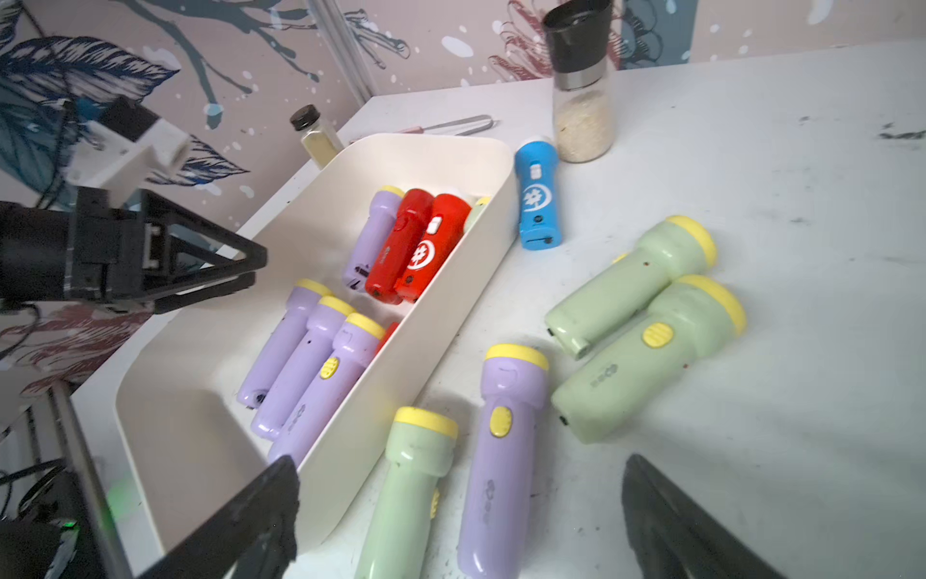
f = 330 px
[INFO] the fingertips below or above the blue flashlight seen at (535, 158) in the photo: Below
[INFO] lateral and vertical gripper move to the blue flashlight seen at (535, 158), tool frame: Right: 7.4 cm and up: 4.8 cm
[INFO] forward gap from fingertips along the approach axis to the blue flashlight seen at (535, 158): 29.3 cm
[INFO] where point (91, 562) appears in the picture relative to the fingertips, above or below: Below
